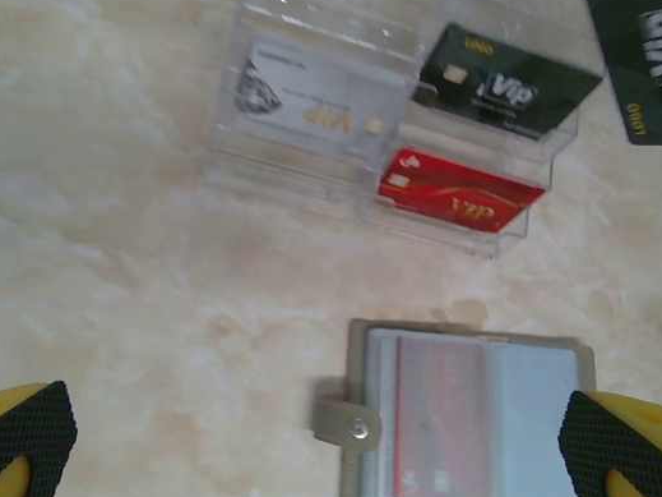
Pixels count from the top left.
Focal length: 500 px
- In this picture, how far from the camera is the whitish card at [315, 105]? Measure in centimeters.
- It's about 27 cm away.
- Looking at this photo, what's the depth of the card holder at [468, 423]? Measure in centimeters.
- Somewhere near 29 cm.
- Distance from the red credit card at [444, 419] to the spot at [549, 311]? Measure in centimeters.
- That's roughly 11 cm.
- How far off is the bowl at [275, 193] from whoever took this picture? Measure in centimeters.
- This image doesn't seem to have a bowl in it.
